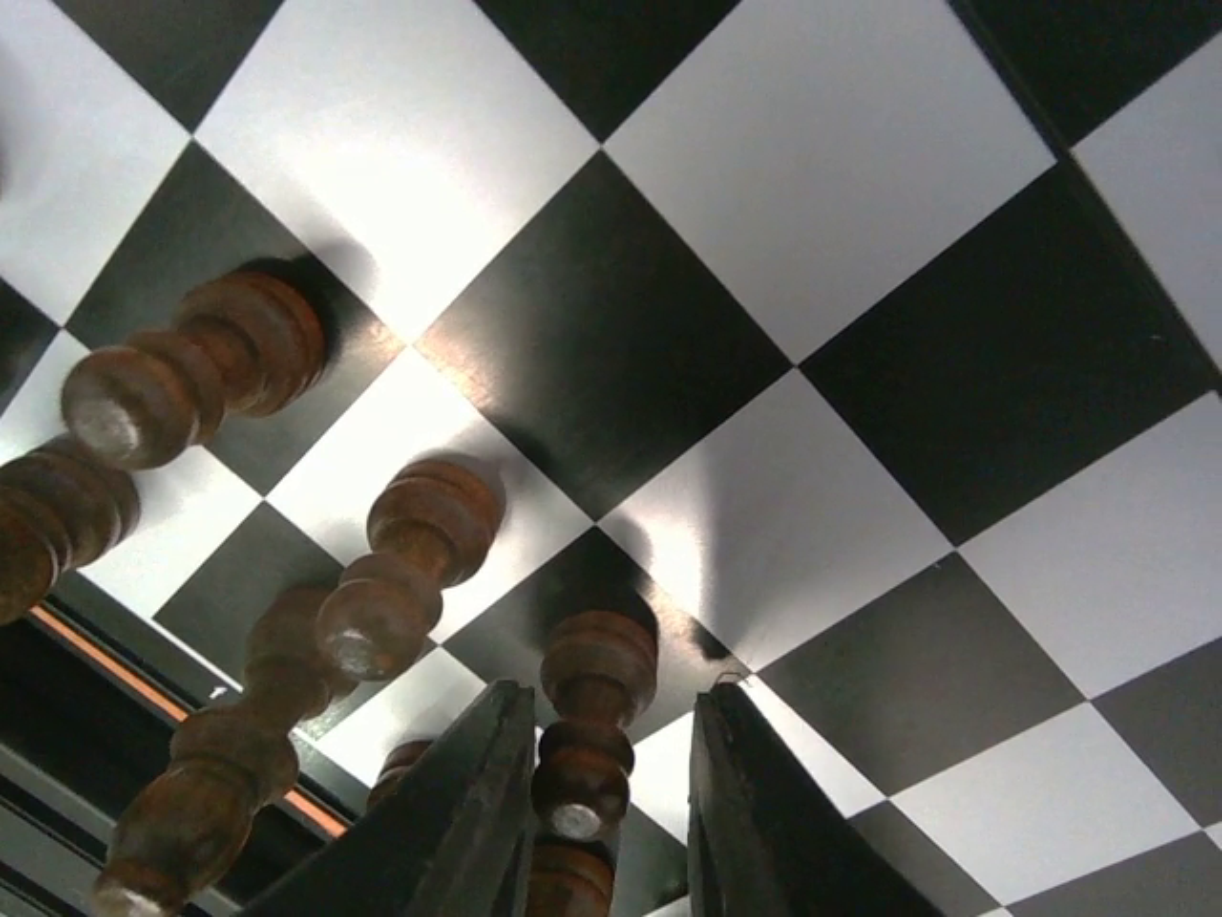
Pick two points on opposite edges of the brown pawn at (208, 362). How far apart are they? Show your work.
Actual size: about 2.8 cm
Edges: (73, 431), (312, 311)
Size in pixels = sqrt((312 - 73)^2 + (431 - 311)^2) = 267 px
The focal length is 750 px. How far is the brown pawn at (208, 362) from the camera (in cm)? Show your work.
Distance from the camera = focal length * actual size / size in pixels = 750 * 2.8 / 267 = 7.9 cm
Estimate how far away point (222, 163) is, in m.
0.082
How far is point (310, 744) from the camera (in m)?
0.120
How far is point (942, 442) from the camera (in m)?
0.086
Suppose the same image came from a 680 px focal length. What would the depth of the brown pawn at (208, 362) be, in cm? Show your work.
Distance from the camera = focal length * actual size / size in pixels = 680 * 2.8 / 267 = 7.1 cm
